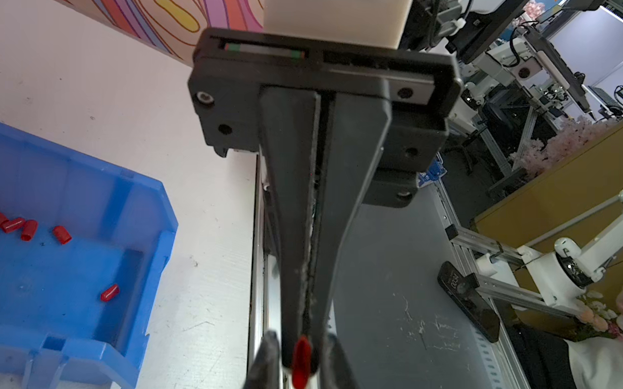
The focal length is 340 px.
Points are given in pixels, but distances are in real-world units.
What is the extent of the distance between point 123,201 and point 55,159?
0.223ft

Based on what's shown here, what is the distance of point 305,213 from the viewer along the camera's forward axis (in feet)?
0.352

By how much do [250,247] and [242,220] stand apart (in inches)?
1.62

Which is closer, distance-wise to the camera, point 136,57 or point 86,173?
point 86,173

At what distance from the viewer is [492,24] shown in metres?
0.401

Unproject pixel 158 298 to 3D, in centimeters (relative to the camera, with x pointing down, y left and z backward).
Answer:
(10.6, 17.0, -38.0)

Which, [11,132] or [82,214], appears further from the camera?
[82,214]

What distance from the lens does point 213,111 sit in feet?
0.440

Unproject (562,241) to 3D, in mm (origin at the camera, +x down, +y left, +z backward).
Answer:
(103, -617, -878)

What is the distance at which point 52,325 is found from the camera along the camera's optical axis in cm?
31.2

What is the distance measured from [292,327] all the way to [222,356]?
1.089ft

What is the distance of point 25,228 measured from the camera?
1.082 ft

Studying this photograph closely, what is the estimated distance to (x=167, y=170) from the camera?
0.473m

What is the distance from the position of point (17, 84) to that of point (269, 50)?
0.469 m

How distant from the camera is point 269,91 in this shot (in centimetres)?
11.6

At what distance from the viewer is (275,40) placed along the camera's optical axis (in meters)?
0.129

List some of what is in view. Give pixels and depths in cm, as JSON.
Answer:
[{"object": "blue plastic bin", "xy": [147, 224], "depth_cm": 35.9}]

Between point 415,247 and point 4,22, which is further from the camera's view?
point 415,247
